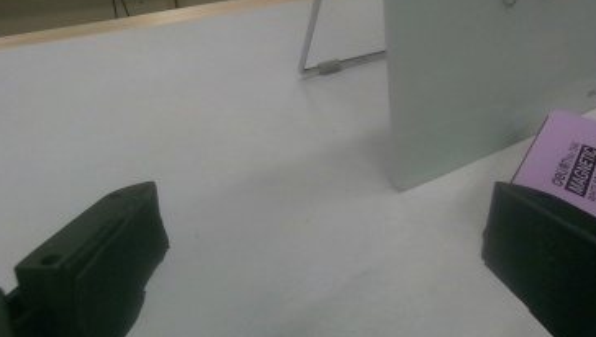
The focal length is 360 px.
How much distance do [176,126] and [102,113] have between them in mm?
63

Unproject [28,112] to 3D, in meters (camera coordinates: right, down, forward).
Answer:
(-0.208, -0.044, 0.266)

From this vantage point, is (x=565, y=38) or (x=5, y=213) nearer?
(x=5, y=213)

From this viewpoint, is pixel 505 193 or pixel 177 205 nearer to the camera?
pixel 505 193

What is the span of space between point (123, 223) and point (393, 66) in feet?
0.488

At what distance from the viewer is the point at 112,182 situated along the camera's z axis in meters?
0.214

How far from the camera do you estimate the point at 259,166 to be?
22.6 cm

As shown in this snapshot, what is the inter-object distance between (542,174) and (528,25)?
0.310ft

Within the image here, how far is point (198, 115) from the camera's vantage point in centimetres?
26.6

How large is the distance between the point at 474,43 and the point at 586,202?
0.322 feet

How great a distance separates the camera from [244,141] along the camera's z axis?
0.801 ft

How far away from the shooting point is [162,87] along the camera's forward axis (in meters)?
0.294

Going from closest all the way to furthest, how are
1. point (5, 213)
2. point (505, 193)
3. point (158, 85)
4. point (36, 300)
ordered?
point (36, 300)
point (505, 193)
point (5, 213)
point (158, 85)

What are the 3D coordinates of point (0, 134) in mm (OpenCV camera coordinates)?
(-212, -24, 244)

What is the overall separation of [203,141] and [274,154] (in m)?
0.051

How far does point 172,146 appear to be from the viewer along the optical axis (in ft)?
0.782

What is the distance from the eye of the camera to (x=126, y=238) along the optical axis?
0.074 m

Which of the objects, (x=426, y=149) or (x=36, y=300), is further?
(x=426, y=149)

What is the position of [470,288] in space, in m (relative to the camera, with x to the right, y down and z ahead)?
(0.080, 0.056, 0.167)

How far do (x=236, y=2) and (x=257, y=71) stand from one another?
174 mm

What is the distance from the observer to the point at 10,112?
265 mm

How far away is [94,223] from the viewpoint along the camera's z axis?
0.070 meters

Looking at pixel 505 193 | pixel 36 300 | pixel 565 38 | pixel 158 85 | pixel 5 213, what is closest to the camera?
pixel 36 300
